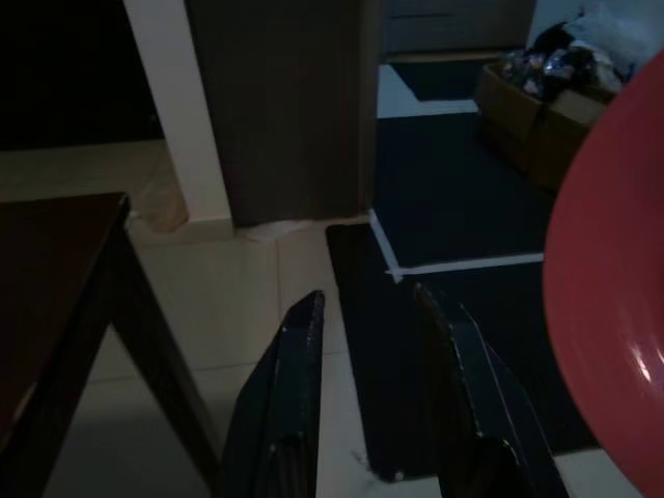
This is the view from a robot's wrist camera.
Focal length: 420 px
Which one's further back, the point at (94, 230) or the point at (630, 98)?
the point at (94, 230)

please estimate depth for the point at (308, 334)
about 87 mm

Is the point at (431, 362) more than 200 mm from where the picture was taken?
no

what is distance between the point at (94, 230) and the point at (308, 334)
about 354 mm

